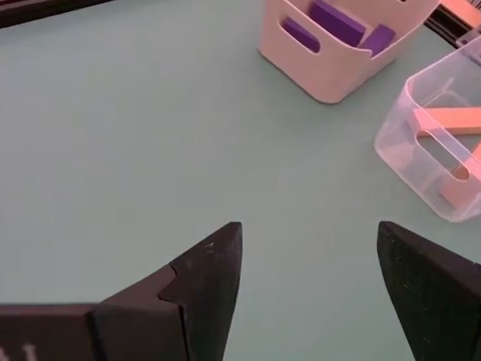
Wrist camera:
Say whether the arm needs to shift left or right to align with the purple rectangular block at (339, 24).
right

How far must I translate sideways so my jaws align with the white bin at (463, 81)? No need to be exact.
right 0.22 meters

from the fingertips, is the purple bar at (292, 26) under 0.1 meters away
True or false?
false

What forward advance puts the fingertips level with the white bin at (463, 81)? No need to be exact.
0.34 meters

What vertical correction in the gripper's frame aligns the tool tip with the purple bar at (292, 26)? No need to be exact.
up 0.10 meters

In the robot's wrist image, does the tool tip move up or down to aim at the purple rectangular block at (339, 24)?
up

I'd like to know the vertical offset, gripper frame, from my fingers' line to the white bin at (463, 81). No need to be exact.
up 0.04 meters

